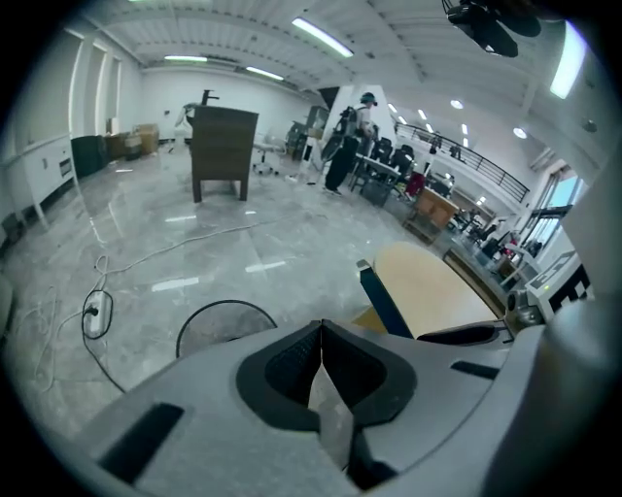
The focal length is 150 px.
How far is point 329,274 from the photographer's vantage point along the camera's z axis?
2.954 feet

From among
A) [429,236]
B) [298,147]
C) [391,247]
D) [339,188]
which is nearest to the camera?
[391,247]

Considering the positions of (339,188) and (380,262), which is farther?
(339,188)

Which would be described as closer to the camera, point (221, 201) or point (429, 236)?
point (221, 201)

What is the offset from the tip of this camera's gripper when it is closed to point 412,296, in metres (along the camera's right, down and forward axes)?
(0.193, 0.047, 0.163)

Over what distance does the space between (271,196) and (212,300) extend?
124.0cm

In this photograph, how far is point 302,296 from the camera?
71.7cm

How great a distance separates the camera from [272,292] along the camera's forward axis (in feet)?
2.22

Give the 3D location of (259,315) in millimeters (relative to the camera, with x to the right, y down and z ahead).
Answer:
(-244, 281, 566)

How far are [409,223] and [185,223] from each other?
2930mm

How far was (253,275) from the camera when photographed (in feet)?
2.33

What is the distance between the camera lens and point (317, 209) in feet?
5.31

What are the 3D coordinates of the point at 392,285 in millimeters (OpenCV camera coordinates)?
(154, 75, 280)

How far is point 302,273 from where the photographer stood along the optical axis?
83.7cm

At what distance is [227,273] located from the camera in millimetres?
662

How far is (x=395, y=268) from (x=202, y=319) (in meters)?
0.69

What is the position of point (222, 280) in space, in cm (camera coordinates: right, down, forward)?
(-45.0, 14.7, 62.3)

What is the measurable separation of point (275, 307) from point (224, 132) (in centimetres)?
118.5

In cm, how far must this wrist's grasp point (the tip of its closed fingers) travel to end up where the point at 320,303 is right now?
64.7

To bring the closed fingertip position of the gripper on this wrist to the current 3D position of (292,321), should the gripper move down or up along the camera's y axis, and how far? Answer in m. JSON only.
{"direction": "down", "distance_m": 0.263}

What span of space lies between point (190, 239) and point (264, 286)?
55.3 centimetres

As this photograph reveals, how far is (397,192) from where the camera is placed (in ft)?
10.63

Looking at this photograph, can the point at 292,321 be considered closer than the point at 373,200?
Yes

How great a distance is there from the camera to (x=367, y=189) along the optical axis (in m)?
2.99

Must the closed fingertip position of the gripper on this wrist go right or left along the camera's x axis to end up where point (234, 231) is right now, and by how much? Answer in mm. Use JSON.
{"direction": "left", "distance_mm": 553}

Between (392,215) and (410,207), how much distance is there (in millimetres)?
386

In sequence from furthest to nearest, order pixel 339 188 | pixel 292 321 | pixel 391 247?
pixel 339 188 > pixel 292 321 > pixel 391 247
